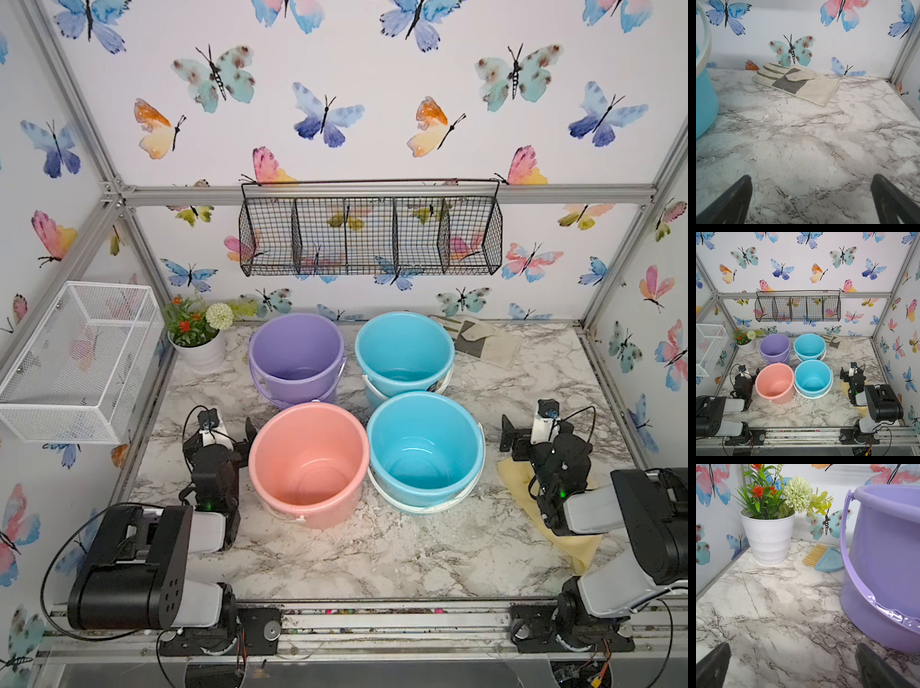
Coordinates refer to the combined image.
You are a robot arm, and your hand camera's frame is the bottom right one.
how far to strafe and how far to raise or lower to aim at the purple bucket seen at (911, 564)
right: 105 mm, then up: 45 mm
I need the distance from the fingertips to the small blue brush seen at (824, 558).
293 mm
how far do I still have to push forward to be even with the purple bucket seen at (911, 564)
41 mm
